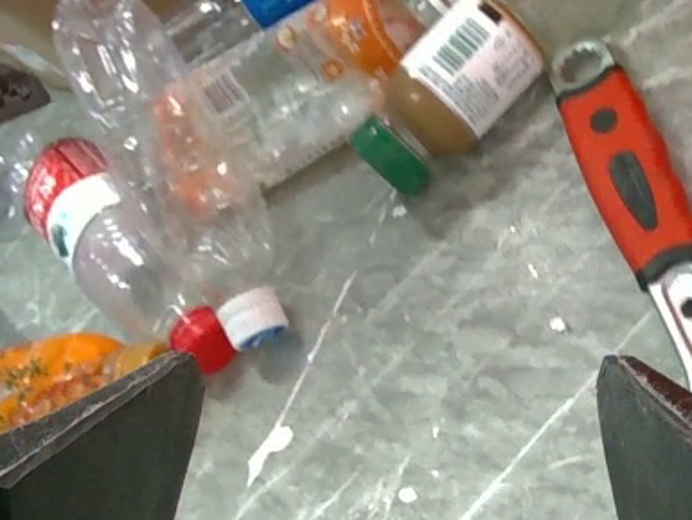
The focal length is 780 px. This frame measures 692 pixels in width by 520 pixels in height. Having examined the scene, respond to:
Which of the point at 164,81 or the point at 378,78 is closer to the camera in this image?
the point at 378,78

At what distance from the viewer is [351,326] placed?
1.255 ft

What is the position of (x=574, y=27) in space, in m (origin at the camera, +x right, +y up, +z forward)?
(0.109, 0.110, 0.363)

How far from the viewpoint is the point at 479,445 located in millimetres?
315

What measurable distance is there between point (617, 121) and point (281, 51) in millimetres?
184

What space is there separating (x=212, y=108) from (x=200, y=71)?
24 mm

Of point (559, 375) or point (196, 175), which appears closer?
point (559, 375)

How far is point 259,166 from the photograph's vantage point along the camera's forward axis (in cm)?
44.5

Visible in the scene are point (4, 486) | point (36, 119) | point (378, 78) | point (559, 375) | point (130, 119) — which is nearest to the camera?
point (4, 486)

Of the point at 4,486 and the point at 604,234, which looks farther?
the point at 604,234

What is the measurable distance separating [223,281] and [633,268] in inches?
9.27

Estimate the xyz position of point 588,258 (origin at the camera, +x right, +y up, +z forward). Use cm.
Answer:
(10.3, 0.1, 32.2)

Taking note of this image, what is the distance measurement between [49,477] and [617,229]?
25.7 cm

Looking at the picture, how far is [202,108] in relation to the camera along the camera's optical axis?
46.4 cm

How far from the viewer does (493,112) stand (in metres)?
0.359

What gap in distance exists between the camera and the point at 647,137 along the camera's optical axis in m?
0.312

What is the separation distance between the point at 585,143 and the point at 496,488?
15.1 cm

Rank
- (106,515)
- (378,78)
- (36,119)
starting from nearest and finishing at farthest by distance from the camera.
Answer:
1. (106,515)
2. (378,78)
3. (36,119)

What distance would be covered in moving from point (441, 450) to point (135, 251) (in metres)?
0.210

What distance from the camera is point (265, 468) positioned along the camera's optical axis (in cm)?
37.6

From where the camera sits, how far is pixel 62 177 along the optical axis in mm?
477

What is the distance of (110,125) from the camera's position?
1.453 ft

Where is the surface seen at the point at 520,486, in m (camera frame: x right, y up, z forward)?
(0.068, -0.088, 0.297)
